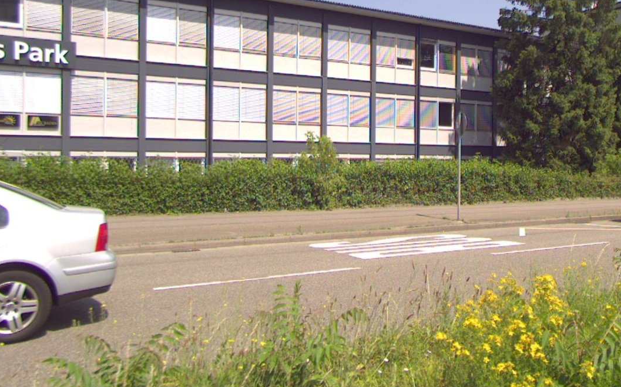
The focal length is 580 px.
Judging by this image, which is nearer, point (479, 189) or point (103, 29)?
point (479, 189)

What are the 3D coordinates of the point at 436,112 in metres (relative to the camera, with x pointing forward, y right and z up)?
(43.85, 9.77, 6.05)

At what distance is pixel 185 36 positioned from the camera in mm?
28836

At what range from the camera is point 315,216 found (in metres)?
14.5

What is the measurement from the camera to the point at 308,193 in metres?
17.6

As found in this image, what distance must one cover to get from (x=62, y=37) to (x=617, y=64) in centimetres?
3283

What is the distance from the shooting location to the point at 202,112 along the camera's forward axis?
29.4 metres

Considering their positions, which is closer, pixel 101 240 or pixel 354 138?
pixel 101 240

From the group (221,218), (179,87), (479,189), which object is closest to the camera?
(221,218)

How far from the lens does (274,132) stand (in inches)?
1230

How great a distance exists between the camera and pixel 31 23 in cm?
2581

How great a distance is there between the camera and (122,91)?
2769 cm

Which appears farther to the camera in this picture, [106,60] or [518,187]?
[106,60]

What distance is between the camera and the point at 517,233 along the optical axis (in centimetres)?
1225

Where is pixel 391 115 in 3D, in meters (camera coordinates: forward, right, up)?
(34.55, 4.93, 4.55)

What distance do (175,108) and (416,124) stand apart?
14.6 meters

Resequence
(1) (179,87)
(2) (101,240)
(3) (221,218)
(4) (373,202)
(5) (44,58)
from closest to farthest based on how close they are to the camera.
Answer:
(2) (101,240), (3) (221,218), (4) (373,202), (5) (44,58), (1) (179,87)

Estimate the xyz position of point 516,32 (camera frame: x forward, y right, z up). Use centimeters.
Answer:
(3224, 1195, 898)

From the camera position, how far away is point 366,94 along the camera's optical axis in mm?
33677

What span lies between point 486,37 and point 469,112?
16.8 ft

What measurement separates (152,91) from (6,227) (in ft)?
79.2

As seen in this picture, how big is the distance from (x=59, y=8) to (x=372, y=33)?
1647 cm

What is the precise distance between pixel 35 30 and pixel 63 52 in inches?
54.1
